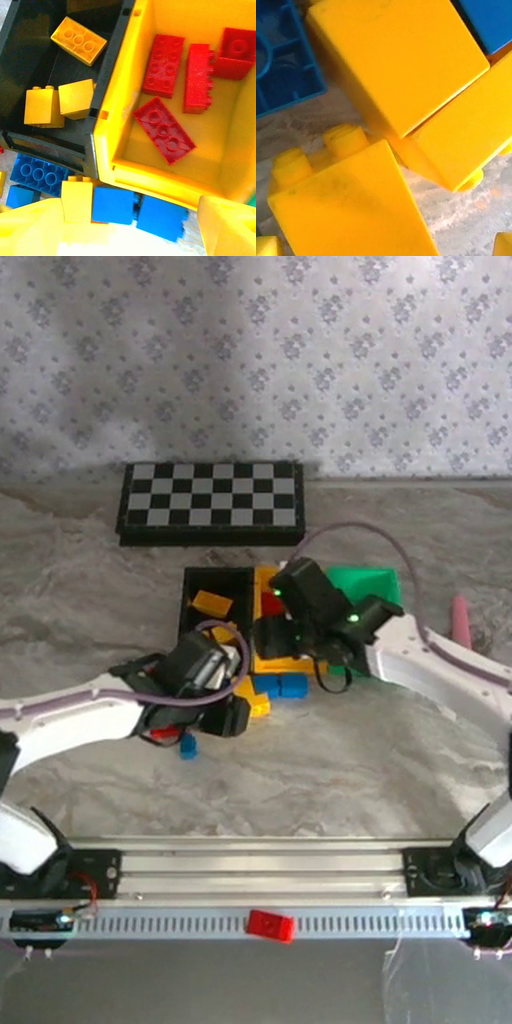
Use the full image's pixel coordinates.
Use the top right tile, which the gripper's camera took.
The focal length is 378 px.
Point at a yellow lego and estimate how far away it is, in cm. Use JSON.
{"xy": [352, 238], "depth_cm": 9.4}
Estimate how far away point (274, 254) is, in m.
0.09
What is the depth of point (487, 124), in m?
0.10
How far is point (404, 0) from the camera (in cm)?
9.3
